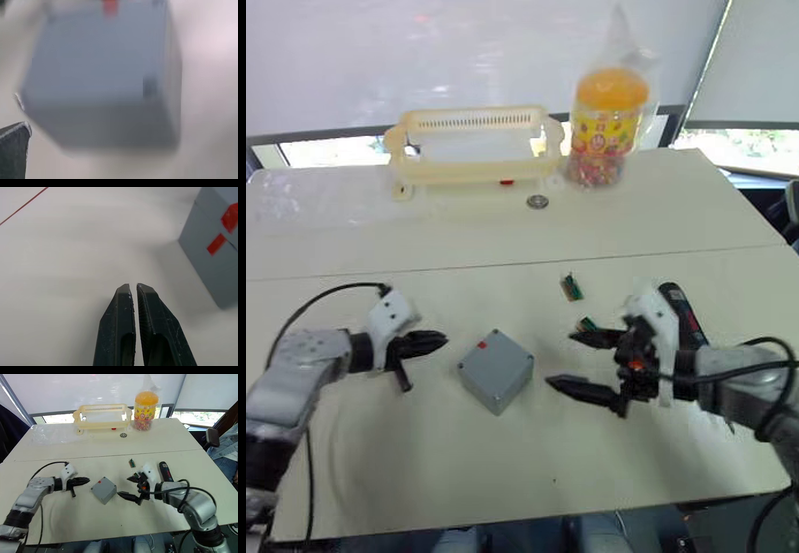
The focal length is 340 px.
Depth check: is point (60, 138) in front of point (144, 85) from the camera's point of view?
Answer:
No.
What's the z-distance of point (63, 135) from the camera? A rough figure will do. Reply in plain English.
Answer:
The depth is 20 centimeters.
Next: point (158, 52) or point (71, 155), which is closer to the camera? Reply in plain English.
Answer:
Point (158, 52) is closest.
Could you work out the distance between point (60, 138) and point (71, 155)? A rough figure will do. Reply in plain English.
Answer:
Approximately 2 centimeters.
Tell me how far into the scene point (162, 91) sits, measured from the camera. A rough figure will do. Reply in plain English.
Answer:
Around 17 centimeters.
Work out how far point (168, 48) is from the camera's viewpoint. A rough figure will do. Reply in plain English.
Answer:
19 centimeters.
